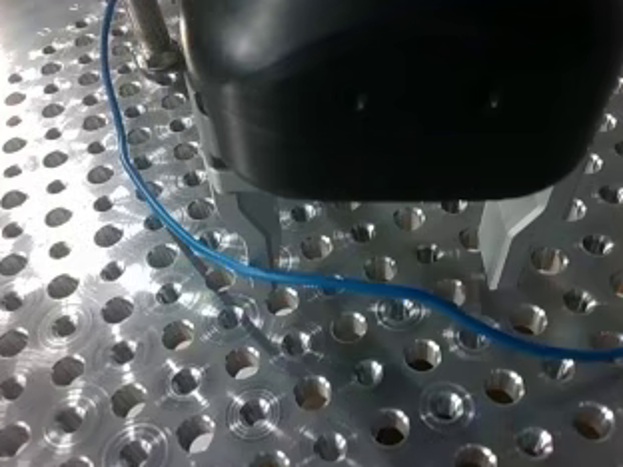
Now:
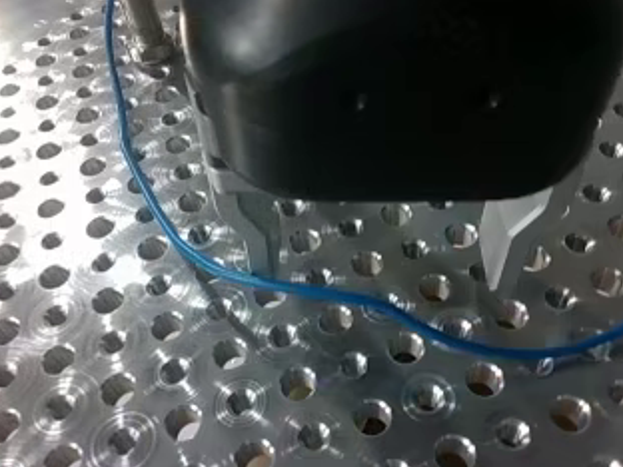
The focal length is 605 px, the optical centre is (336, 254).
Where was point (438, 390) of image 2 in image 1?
[456, 398]
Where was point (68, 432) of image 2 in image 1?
[79, 445]
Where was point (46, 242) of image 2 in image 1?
[54, 251]
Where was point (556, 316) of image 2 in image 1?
[574, 320]
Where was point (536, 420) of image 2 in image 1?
[558, 427]
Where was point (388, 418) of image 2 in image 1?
[406, 427]
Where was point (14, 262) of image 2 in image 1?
[22, 272]
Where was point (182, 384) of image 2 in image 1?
[194, 394]
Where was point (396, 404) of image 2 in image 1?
[413, 413]
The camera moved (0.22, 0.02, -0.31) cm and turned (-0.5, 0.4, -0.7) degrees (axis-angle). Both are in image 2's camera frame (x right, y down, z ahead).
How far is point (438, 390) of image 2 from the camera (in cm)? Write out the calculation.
Same point in image 1: (456, 398)
Lens distortion: small
Without the rotation = (456, 398) rotated by (0.5, -0.4, 0.7) degrees = (450, 394)
Disparity in x = 450 − 438 = 12 px
Pixels from centre = 450 − 336 = 114 px
Depth = (focal length × move right − pixels from centre × move ahead) ÷ disparity = (605 × 0.22 − 114 × (-0.31)) ÷ 12 = (133.1 − (-35.34)) ÷ 12 = 168.44 ÷ 12 = 14.0 cm
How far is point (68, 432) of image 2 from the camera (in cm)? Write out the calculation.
Same point in image 1: (79, 445)
Lens distortion: small
Without the rotation = (79, 445) rotated by (0.5, -0.4, 0.7) degrees = (72, 437)
Disparity in y = 437 − 432 = 5 px, too small to triangulate
Estimated depth ≈ 14.7 cm
